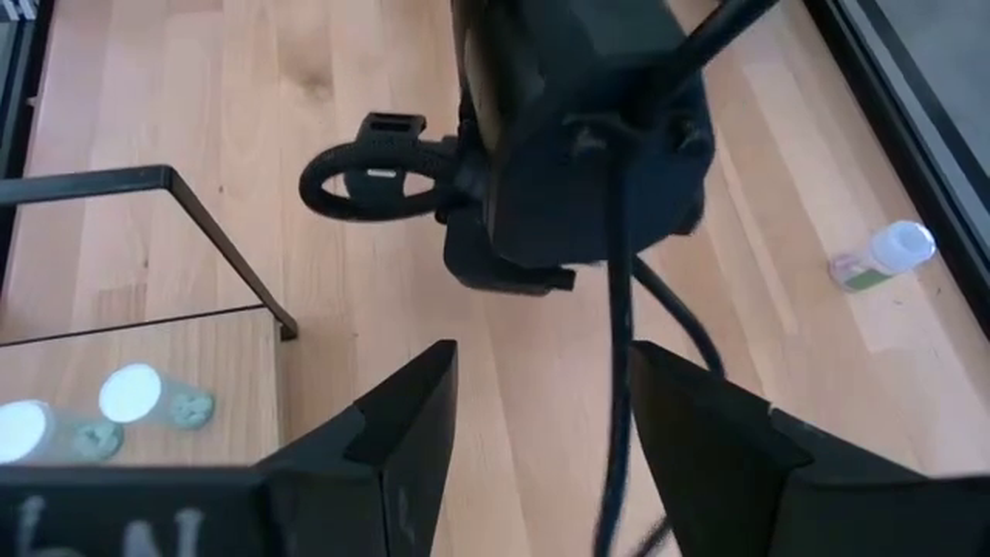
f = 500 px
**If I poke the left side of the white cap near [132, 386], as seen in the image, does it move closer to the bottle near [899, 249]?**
yes

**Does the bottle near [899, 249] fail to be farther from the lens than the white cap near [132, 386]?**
no

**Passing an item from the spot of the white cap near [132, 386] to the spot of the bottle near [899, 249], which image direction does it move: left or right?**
right

